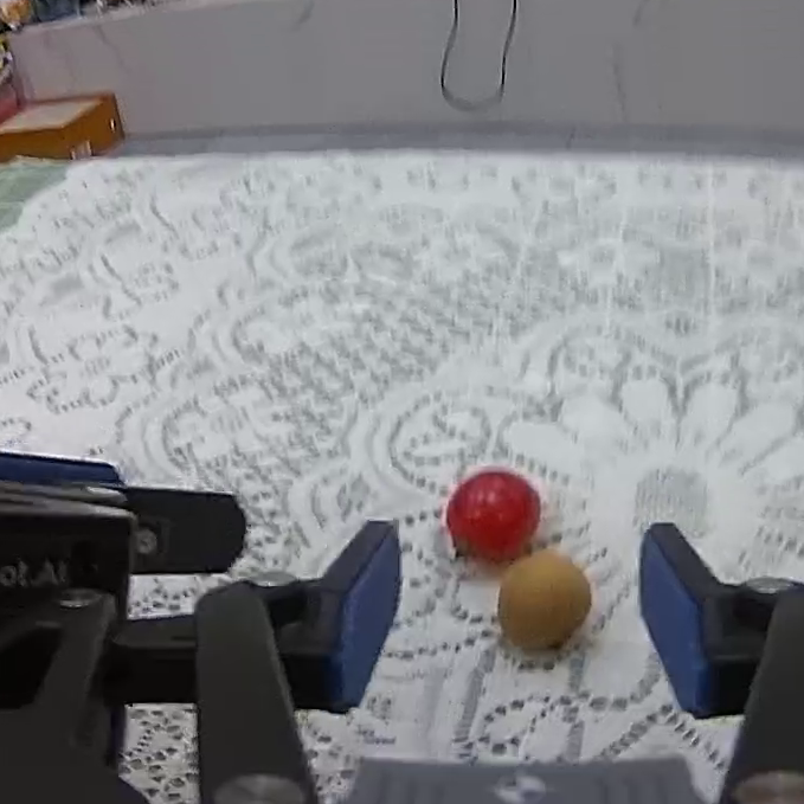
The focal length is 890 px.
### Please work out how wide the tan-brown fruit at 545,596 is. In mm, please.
29

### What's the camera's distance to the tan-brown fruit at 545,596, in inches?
9.4

